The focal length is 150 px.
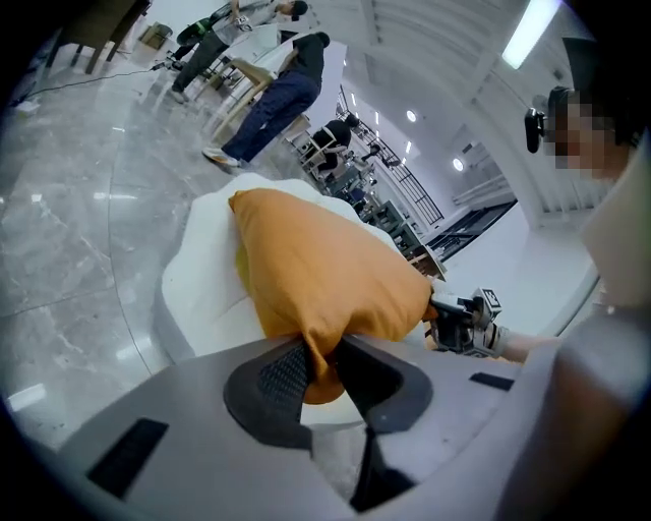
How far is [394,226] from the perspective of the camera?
2.15 m

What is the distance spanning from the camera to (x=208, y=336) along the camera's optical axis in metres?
0.23

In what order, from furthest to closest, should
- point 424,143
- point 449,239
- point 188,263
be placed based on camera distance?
1. point 424,143
2. point 449,239
3. point 188,263

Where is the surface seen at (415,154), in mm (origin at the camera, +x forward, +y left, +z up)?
(5844, -4361, 4947)

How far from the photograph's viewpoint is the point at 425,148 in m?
5.46

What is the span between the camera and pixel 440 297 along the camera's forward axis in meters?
0.27

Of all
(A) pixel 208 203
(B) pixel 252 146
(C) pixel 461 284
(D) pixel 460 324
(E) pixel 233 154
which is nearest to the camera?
(D) pixel 460 324

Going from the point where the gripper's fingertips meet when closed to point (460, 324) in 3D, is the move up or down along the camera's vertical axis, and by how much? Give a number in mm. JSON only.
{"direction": "down", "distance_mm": 78}

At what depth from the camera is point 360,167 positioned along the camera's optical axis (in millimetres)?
2958

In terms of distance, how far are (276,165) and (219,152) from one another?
1437 mm

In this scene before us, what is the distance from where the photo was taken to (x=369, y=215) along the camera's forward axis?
2.25 metres

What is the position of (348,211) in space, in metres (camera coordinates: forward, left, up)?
(0.713, -0.118, 0.225)

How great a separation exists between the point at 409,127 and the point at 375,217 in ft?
22.82

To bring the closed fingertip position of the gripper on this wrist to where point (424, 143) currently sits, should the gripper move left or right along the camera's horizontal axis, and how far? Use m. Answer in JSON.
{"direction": "right", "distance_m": 4.639}

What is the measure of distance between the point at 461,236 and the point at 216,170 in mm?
5511

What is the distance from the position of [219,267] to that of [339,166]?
307.5 cm

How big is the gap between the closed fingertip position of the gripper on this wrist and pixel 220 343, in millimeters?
268

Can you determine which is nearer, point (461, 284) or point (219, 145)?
point (219, 145)

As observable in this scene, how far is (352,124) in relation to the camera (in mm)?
2000

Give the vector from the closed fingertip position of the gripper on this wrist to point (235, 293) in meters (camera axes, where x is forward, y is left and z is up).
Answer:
(0.197, 0.202, -0.025)

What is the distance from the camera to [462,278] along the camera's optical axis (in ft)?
5.83

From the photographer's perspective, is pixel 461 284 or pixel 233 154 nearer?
pixel 233 154

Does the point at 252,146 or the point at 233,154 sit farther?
the point at 252,146

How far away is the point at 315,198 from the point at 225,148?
0.91 metres

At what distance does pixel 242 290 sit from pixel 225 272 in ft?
0.19

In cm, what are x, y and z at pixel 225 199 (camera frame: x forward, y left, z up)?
(39.7, 29.3, 17.4)

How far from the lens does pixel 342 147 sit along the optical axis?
2.11 metres
